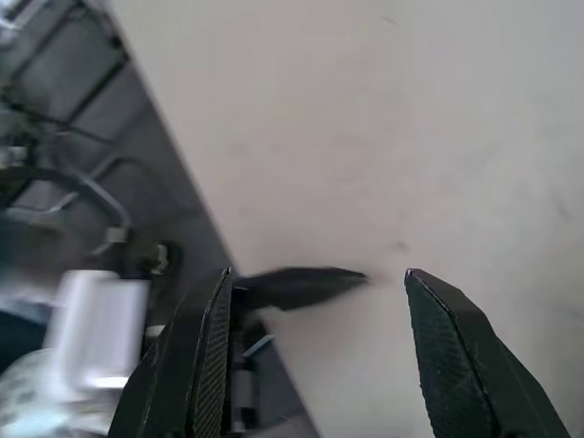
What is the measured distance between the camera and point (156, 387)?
67 mm

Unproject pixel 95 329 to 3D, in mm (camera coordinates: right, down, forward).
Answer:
(-69, 39, 145)

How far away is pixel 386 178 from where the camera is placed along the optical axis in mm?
259

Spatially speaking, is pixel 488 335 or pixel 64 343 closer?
pixel 488 335

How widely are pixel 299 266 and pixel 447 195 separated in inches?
3.54

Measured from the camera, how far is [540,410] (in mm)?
66

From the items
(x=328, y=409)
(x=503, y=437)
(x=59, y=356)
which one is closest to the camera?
(x=503, y=437)

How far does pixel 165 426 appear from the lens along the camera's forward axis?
6.1cm

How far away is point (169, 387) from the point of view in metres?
0.067

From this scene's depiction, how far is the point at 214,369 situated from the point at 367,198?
0.637 feet

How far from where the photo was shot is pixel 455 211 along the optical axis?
230 millimetres

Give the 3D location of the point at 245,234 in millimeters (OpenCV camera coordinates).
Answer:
(-33, 11, 297)

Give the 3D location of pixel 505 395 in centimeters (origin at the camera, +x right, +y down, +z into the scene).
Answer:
(3.3, 2.8, 6.7)

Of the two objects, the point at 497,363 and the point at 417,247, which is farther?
the point at 417,247

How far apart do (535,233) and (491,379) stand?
0.529 ft

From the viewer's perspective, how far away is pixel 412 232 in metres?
0.237

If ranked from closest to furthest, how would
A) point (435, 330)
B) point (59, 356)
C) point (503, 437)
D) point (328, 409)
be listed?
1. point (503, 437)
2. point (435, 330)
3. point (59, 356)
4. point (328, 409)

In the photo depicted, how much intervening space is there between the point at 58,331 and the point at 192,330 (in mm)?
93

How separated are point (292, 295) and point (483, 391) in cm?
16.4

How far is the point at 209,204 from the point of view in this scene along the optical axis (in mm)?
328

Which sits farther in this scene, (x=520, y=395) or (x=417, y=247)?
(x=417, y=247)

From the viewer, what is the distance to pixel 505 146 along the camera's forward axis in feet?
0.755
